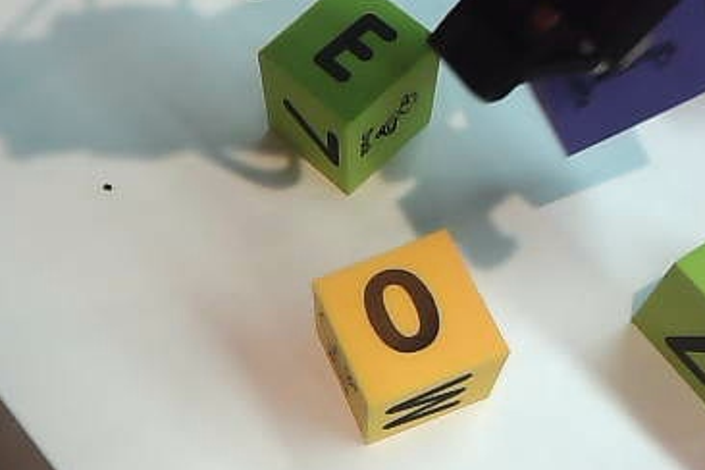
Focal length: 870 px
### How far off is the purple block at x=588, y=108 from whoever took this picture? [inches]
11.0

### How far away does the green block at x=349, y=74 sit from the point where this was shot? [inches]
12.8

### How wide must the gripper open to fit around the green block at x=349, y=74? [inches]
2.7

